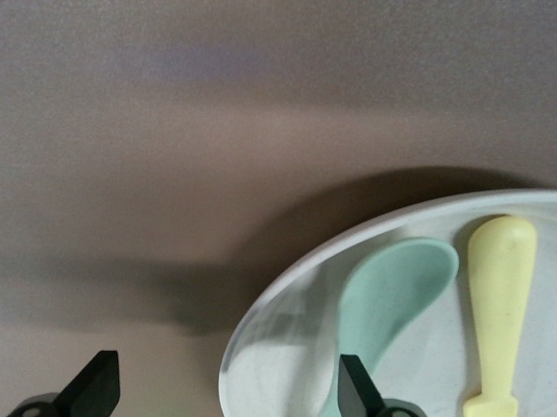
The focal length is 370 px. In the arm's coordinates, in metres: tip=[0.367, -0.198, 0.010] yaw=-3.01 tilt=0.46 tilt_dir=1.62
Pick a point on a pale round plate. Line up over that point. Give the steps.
Pale round plate: at (276, 369)
Where the gripper would land: (229, 374)
Gap right in the image ~ 0.021 m
Gap up in the image ~ -0.011 m
Image right, in the arm's axes = (cos(yaw), sin(yaw)) = (cos(-3.01), sin(-3.01)) = (-0.991, -0.131)
Image up, in the arm's axes = (-sin(yaw), cos(yaw)) = (0.131, -0.991)
Move = gap right * image right + gap up * image up = 0.021 * (-0.991, -0.131) + (-0.011) * (0.131, -0.991) = (-0.022, 0.008) m
Target = tip + move = (0.367, -0.198) + (-0.022, 0.008) = (0.345, -0.190) m
Length of the move = sqrt((-0.022)**2 + 0.008**2) = 0.023 m
Lined up already (within 0.02 m)? 0.023 >= 0.02, so no
